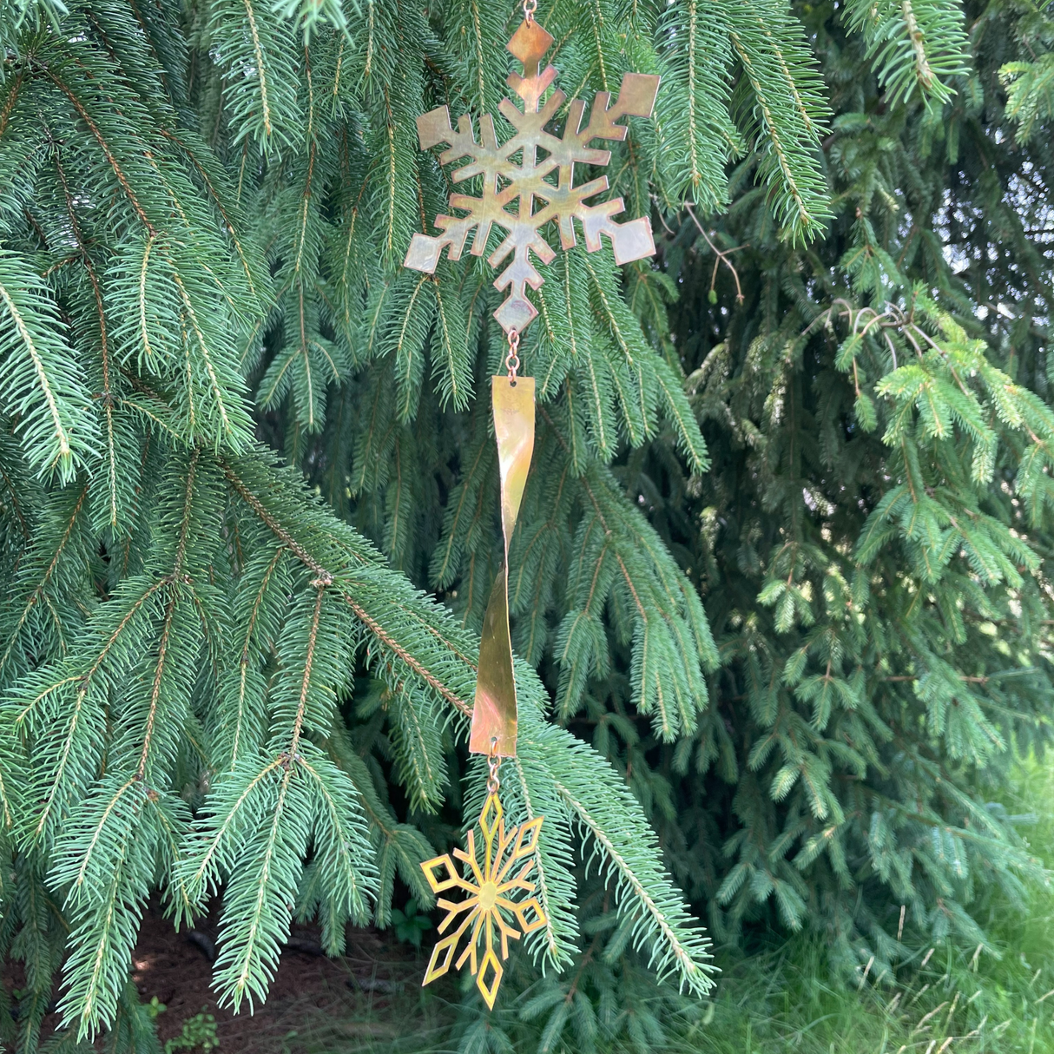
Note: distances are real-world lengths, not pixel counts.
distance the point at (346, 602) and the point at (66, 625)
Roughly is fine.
6in
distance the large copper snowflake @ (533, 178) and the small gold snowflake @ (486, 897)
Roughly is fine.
14in
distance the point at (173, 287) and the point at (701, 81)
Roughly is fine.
11in
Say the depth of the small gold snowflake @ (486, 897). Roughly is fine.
26in
